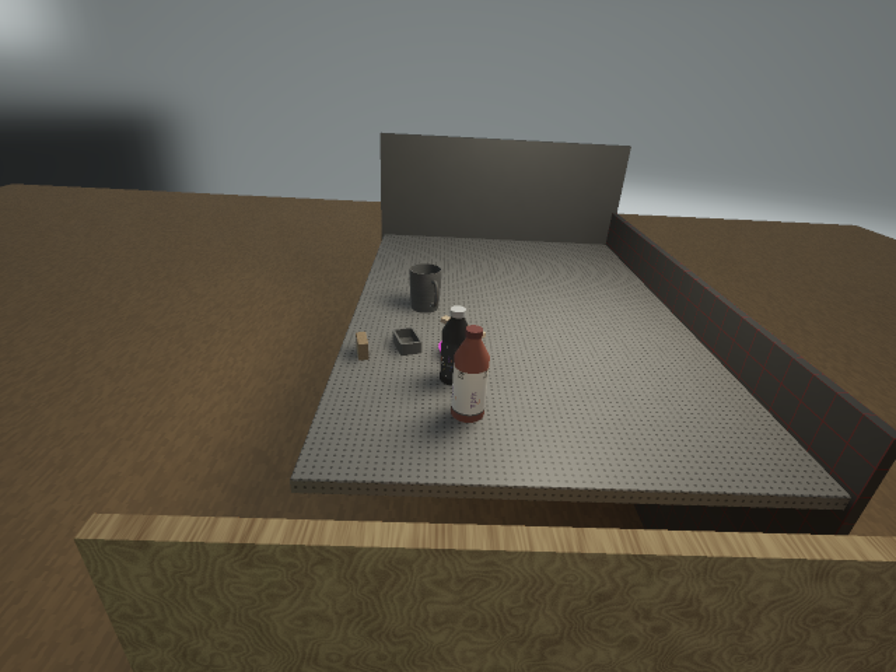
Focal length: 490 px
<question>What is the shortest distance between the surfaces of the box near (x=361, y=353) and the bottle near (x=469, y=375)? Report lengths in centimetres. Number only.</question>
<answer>24</answer>
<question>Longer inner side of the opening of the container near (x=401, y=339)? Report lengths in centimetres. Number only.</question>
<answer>7</answer>
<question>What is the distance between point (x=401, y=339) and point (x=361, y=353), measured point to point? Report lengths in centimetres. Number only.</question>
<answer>12</answer>
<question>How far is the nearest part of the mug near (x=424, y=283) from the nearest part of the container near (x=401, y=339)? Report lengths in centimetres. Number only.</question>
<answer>13</answer>
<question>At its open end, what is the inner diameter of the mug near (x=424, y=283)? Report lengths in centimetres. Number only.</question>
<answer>8</answer>
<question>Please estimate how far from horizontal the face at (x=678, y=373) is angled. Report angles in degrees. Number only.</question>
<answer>0</answer>
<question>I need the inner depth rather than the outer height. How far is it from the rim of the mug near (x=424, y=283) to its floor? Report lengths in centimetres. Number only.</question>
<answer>11</answer>
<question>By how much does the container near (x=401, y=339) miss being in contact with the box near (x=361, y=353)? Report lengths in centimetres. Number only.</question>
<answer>7</answer>
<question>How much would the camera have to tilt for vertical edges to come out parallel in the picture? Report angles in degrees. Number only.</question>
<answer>28</answer>
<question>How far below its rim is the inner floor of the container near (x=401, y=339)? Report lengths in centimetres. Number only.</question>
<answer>2</answer>
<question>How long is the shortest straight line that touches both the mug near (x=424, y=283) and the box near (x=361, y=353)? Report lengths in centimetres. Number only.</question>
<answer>23</answer>
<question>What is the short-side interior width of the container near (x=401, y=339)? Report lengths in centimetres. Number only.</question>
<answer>4</answer>
